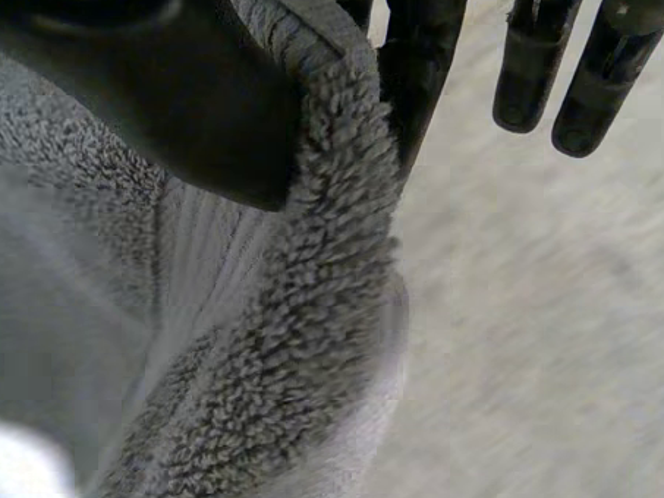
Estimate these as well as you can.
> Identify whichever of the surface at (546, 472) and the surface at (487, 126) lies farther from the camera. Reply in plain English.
The surface at (487, 126) is further.
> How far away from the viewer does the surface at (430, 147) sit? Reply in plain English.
Maybe 660 mm.
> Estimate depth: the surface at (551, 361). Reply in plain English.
Roughly 586 mm from the viewpoint.
